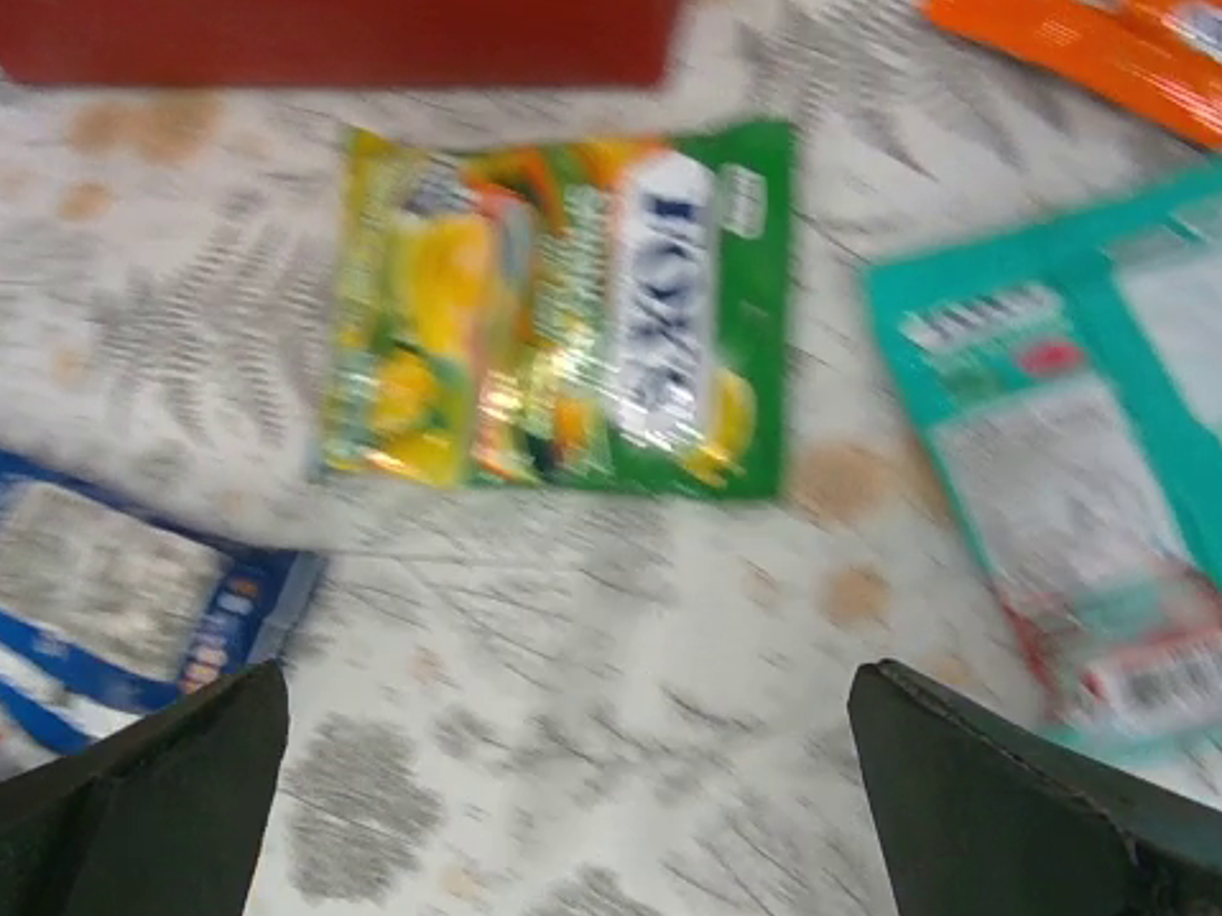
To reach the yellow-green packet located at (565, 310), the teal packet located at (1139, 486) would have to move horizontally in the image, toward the left.
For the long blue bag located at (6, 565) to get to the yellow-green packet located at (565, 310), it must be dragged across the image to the right.
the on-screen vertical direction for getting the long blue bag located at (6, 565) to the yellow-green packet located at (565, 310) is up
